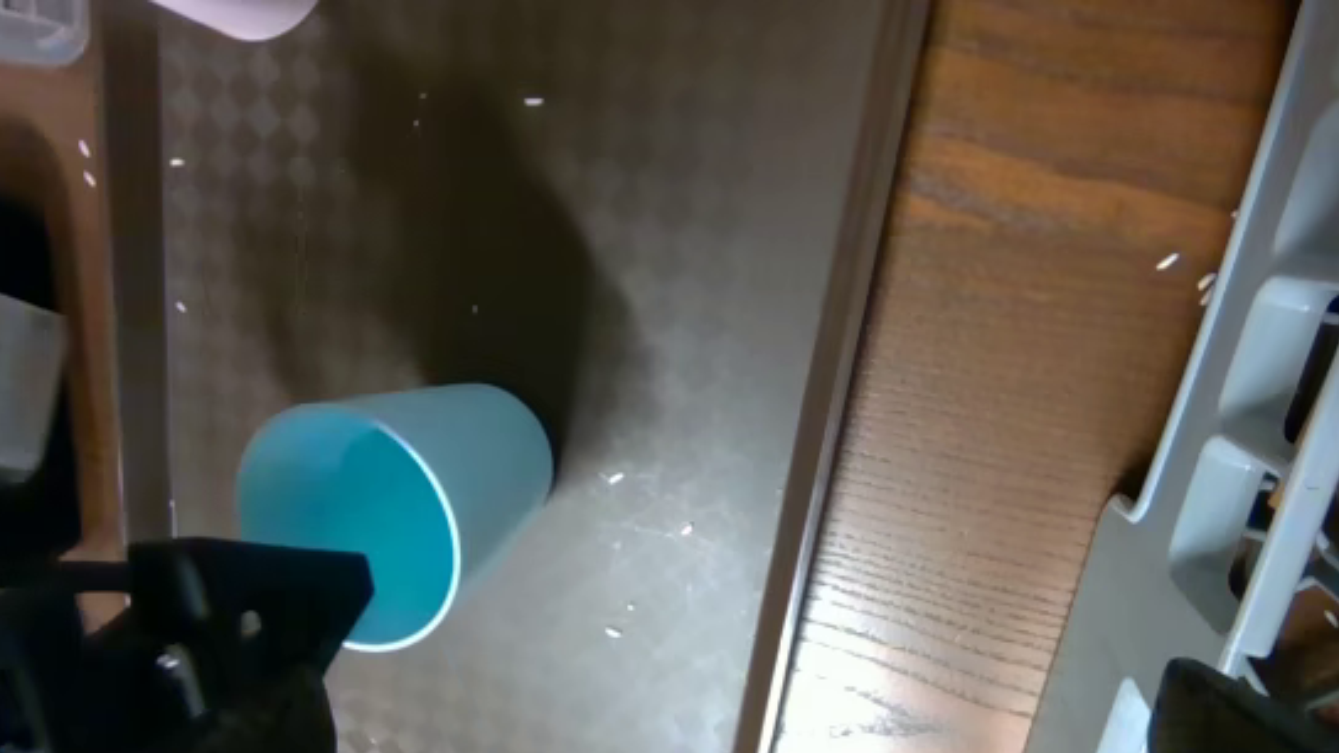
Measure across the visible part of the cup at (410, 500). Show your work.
True size ≈ 6.8 cm
Edge pixels: (315, 405), (480, 570)
Size in pixels = √((480 - 315)² + (570 - 405)²) = 233 px
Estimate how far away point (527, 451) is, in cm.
28.7
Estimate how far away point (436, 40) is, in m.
0.28
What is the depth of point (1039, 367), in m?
0.26
